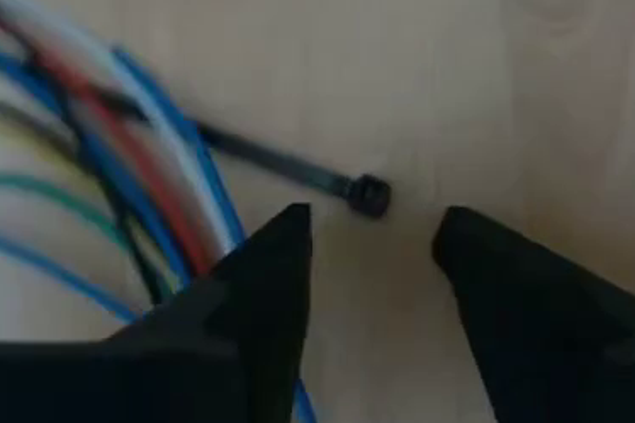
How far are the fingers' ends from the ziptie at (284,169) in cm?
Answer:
Approximately 2.4 cm
